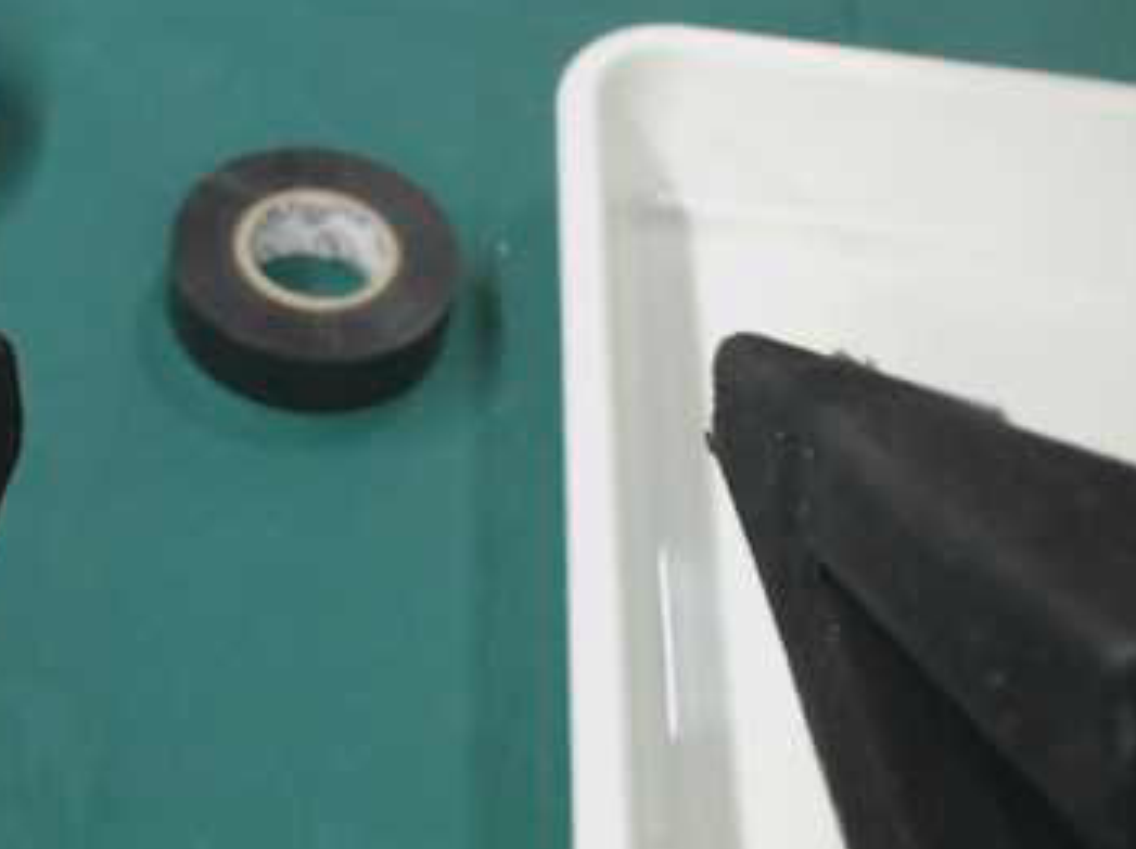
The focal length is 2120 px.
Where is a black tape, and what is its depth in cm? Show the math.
Pixel: (310, 356)
Edges: (174, 279), (457, 279)
Size in pixels = 457 - 174 = 283 px
Physical size ≈ 6.2 cm
Distance from the camera = focal length × physical size / size in pixels = 2120 × 6.2 / 283 = 46.4 cm
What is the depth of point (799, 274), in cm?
51.3
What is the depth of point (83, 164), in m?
0.50
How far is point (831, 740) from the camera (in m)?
0.13
